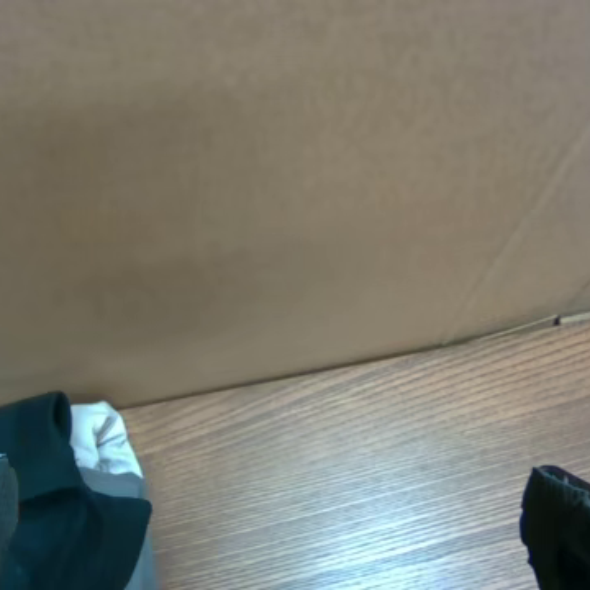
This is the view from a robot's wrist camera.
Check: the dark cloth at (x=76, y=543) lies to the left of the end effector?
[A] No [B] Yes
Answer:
B
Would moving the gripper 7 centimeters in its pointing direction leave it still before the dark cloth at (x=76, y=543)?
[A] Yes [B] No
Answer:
A
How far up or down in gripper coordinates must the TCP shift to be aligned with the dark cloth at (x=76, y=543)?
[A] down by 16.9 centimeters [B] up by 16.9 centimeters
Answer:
A
